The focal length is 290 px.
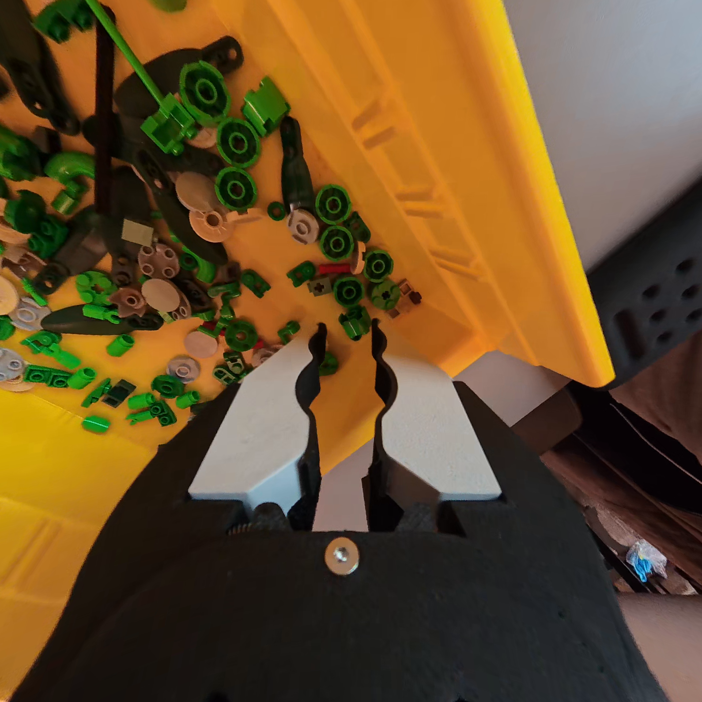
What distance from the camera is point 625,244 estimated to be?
182mm

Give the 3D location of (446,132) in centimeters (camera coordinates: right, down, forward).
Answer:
(1.9, -4.4, 6.0)

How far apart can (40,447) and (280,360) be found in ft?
0.437

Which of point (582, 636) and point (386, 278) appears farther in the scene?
point (386, 278)

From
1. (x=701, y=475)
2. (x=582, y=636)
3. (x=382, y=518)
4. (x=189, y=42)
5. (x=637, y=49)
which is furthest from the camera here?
(x=701, y=475)

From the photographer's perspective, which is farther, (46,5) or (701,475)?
(701,475)

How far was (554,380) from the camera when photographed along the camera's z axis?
0.230 metres

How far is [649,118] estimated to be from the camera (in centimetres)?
15.1

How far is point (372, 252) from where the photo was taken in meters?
0.141

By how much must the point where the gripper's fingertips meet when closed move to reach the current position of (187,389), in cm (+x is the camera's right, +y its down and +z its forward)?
(-9.2, 3.6, 1.4)

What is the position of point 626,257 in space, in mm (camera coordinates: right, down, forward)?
(165, -56, 177)

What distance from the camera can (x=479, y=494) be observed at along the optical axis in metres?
0.063

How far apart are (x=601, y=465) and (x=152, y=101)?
0.725 meters

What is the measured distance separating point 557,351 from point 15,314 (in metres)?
0.216

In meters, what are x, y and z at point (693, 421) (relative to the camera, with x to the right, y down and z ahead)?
(0.327, 0.067, 0.281)

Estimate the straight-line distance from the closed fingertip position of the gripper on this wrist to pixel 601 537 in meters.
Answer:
2.736

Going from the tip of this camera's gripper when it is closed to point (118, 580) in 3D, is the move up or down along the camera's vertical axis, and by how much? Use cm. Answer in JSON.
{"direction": "down", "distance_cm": 5.4}

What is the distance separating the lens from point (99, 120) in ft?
0.336

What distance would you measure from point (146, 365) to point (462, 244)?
6.32 inches

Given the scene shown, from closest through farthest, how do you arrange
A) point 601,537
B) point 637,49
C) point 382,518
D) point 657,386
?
point 637,49 < point 382,518 < point 657,386 < point 601,537

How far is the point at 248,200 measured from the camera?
0.122 meters

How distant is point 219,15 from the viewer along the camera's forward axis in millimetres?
100

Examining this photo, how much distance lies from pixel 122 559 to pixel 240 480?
0.075 feet

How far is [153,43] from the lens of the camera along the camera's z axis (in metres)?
0.102

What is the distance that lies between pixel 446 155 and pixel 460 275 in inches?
1.71

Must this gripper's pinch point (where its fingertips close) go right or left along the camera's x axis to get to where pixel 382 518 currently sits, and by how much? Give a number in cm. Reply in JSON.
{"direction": "right", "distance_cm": 2.6}

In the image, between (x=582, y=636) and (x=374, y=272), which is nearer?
(x=582, y=636)
